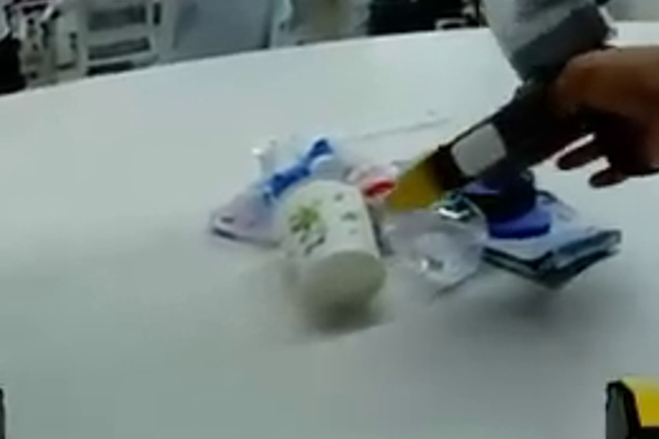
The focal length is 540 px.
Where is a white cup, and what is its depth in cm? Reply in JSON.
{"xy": [328, 237], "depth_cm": 33.8}
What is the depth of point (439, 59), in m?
1.04
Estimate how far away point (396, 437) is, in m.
0.25
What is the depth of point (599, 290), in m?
0.34
